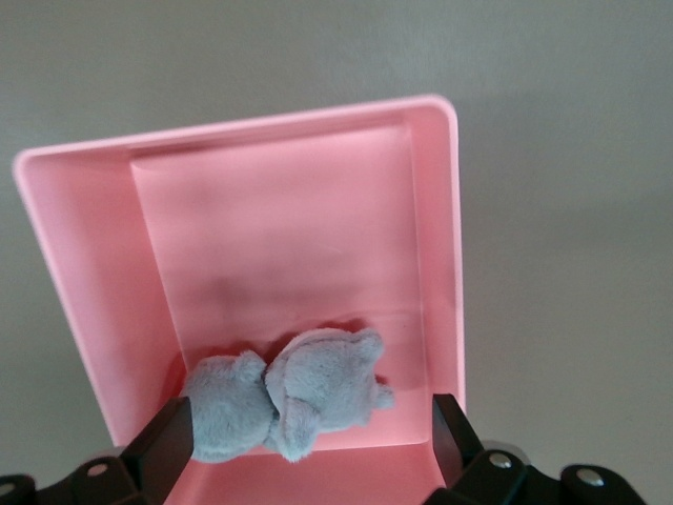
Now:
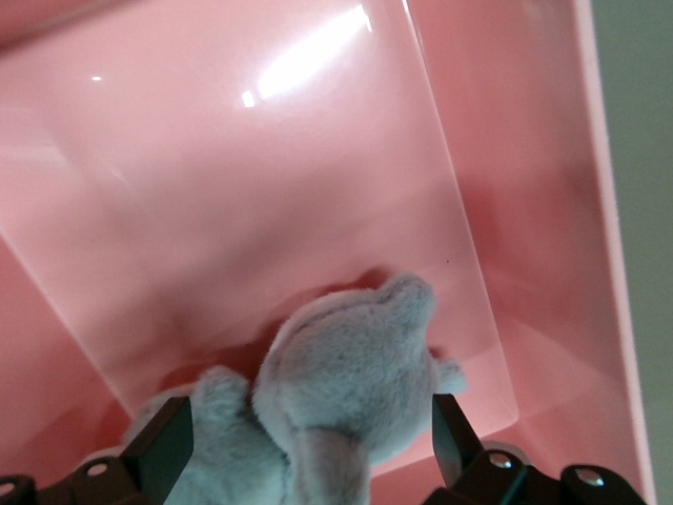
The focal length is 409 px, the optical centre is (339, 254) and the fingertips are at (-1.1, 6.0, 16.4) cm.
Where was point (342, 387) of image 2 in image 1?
[317, 382]
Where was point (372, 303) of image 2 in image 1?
[347, 341]
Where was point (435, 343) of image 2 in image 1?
[382, 374]
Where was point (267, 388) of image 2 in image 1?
[277, 372]
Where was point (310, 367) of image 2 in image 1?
[304, 367]
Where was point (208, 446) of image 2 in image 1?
[236, 394]
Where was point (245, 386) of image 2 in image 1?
[263, 367]
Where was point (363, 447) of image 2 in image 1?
[319, 416]
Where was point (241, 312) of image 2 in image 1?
[271, 323]
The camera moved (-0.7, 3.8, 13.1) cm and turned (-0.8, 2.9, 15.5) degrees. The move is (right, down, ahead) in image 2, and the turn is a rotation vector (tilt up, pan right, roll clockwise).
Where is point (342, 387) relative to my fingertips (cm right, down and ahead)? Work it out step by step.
Match in image 1: (317, 382)
Lens distortion: small, but the parallax is too slight for a reliable depth
Depth by eye ≈ 15.9 cm
Right of the camera = (x - centre x) * depth / focal length = (342 - 339) * 15.9 / 409 = 0.1 cm
Down from the camera = (y - centre y) * depth / focal length = (387 - 254) * 15.9 / 409 = 5.2 cm
Offset = (right, down, depth) - fingertips = (0.1, 5.2, 15.9) - (-1.1, 6.0, 16.4) = (1.2, -0.8, -0.5) cm
Between the fingers? yes
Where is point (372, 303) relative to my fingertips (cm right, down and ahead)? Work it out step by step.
Match in image 1: (347, 341)
Lens distortion: small
Corrected for the turn = (347, 341) rotated by (0.8, -2.9, -15.5) degrees = (349, 333)
Disparity in y = 333 - 303 = 30 px
Pixels from centre = 333 - 254 = 79 px
Depth = (focal length * move down - pixels from centre * move ahead) / disparity = (409 * 3.8 - 79 * 13.1) / 30 = (1554.2 - 1034.9) / 30 = 519.3 / 30 = 17.3 cm
Right of the camera = (x - centre x) * depth / focal length = (372 - 339) * 17.3 / 409 = 1.4 cm
Down from the camera = (y - centre y) * depth / focal length = (303 - 254) * 17.3 / 409 = 2.1 cm
Offset = (right, down, depth) - fingertips = (1.4, 2.1, 17.3) - (-1.1, 6.0, 16.4) = (2.5, -3.9, 0.9) cm
Between the fingers? no
